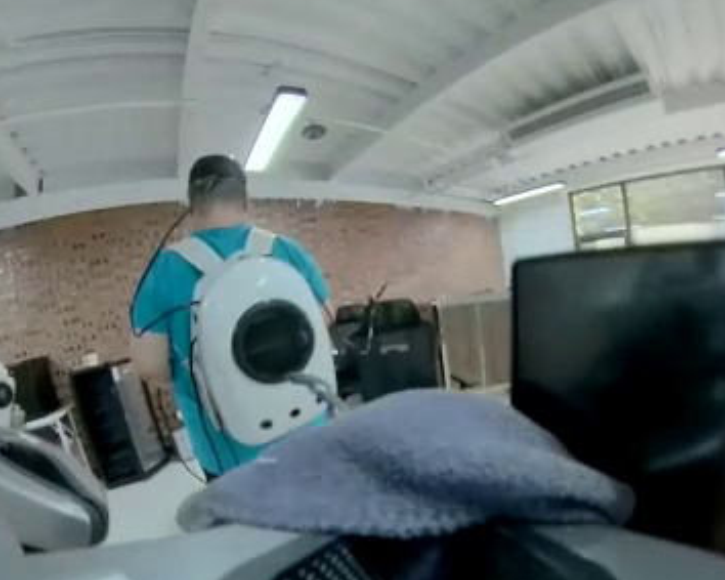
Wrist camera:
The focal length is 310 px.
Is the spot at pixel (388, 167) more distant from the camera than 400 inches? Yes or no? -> No.
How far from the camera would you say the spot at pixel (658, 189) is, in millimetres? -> 3268 millimetres.
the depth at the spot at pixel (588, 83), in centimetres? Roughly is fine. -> 207 centimetres.
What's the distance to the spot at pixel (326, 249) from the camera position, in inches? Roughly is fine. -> 153 inches.
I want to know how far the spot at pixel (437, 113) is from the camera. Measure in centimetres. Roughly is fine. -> 281 centimetres.
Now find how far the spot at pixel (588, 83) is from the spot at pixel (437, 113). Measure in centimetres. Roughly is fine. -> 143 centimetres.
